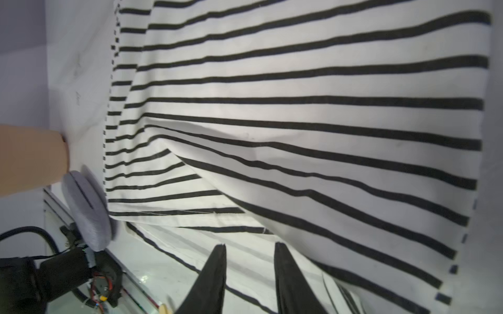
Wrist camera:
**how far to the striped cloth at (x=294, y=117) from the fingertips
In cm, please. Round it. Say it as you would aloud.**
nine centimetres

